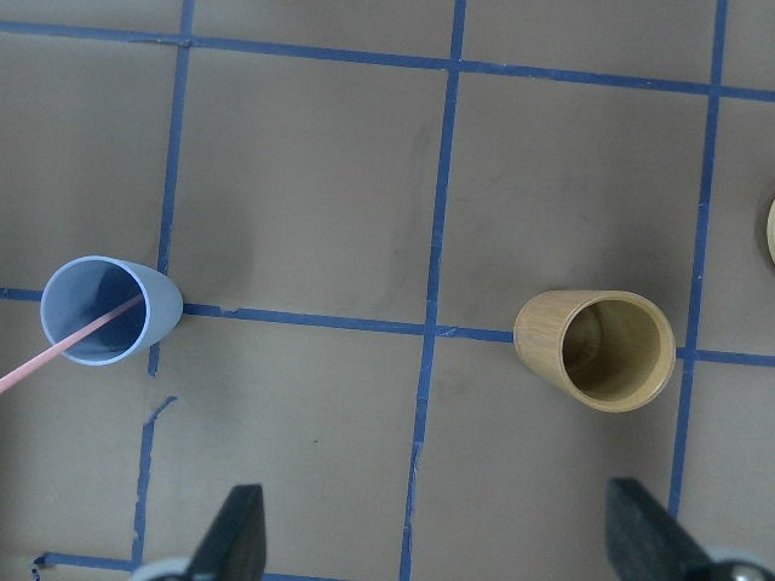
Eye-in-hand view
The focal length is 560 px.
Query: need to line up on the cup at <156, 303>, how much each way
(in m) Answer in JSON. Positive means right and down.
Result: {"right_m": -0.188, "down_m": -0.023}
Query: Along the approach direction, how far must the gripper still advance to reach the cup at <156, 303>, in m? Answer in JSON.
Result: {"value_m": 0.260}
